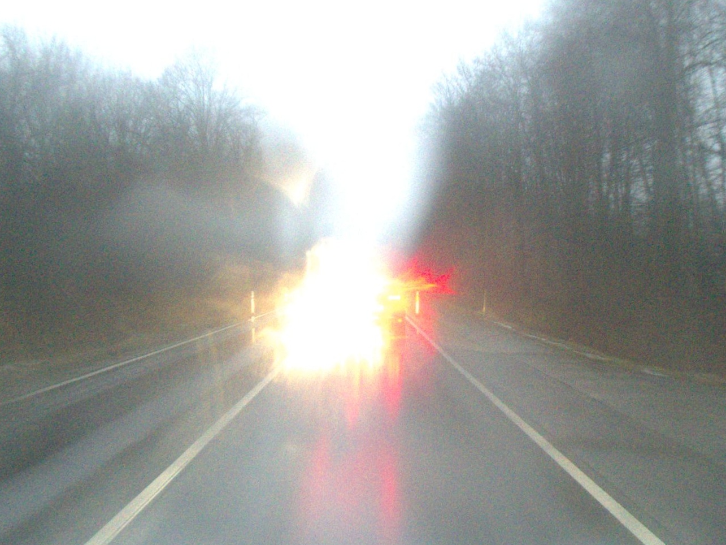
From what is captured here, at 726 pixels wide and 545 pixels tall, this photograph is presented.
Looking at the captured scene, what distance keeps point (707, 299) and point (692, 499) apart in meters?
18.1

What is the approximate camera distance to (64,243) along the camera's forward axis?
3090cm

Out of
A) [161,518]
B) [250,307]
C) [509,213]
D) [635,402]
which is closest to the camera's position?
[161,518]

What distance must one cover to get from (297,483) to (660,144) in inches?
1096

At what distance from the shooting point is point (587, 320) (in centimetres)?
3733

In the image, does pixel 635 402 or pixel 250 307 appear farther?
pixel 250 307

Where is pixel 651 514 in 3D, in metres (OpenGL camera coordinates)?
(1.95, -1.56, -6.09)

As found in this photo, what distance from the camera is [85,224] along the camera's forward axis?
32702 millimetres

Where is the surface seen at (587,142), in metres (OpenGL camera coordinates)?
(7.55, 4.17, -30.52)

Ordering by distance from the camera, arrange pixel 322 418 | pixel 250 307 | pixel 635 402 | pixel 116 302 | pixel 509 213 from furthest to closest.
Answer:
pixel 509 213, pixel 250 307, pixel 116 302, pixel 635 402, pixel 322 418

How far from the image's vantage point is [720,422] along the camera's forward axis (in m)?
11.5

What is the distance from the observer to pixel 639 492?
273 inches

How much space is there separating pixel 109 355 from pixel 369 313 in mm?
6778

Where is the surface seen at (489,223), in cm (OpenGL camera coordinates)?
(862, 316, -6184)

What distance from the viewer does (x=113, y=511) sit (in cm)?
629

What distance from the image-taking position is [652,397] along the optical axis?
13630mm

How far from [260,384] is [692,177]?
19.5m

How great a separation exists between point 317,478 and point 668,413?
20.9ft

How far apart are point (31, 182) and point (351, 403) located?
16.7 metres

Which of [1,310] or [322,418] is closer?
[322,418]

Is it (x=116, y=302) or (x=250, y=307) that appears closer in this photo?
(x=116, y=302)

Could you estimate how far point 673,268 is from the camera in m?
27.2

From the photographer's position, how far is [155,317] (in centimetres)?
4487
